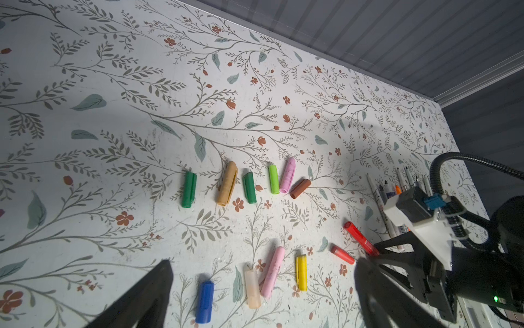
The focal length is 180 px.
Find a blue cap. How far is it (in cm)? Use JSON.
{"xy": [205, 301], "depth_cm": 19.4}
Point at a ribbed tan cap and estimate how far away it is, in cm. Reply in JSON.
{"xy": [226, 183], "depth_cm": 24.5}
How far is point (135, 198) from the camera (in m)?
0.206
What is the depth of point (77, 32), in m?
0.233
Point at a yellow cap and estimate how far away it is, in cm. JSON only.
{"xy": [301, 272], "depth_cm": 25.3}
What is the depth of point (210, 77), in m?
0.298
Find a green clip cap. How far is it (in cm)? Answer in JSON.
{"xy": [189, 189], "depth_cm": 22.4}
